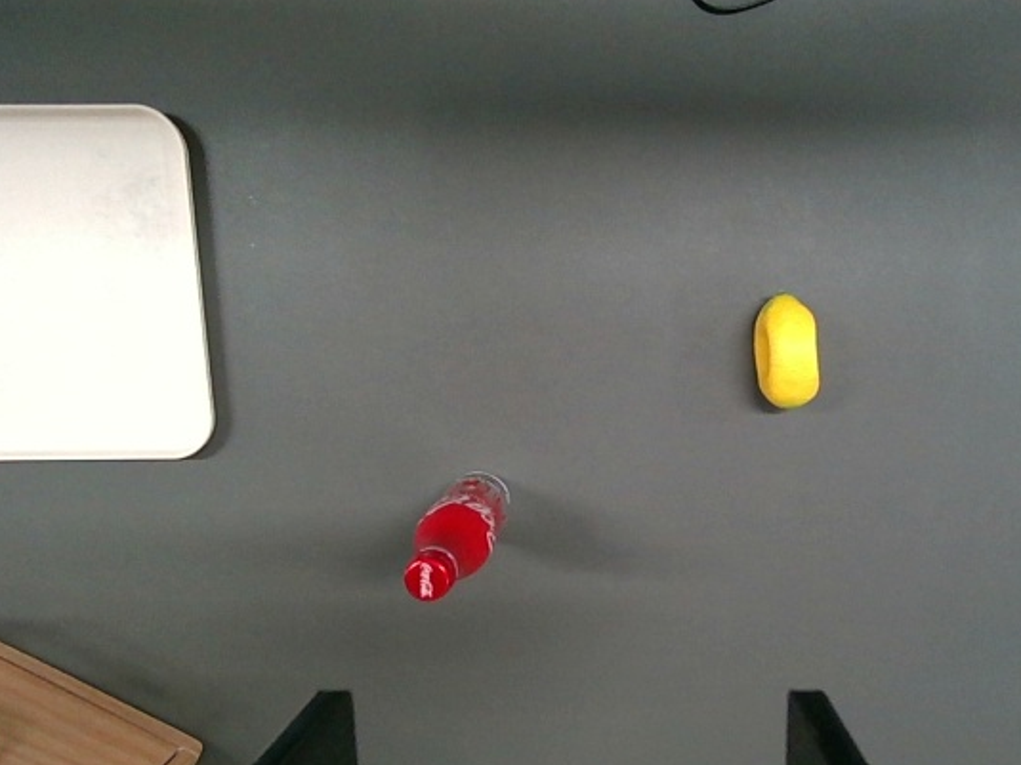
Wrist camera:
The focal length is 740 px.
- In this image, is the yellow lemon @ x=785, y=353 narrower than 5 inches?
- yes
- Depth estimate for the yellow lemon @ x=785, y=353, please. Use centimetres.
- It's about 54.4 centimetres away.
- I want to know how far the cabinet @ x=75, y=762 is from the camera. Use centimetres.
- Depth: 56.0 centimetres.
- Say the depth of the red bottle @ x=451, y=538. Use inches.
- Somewhere near 18.2 inches.
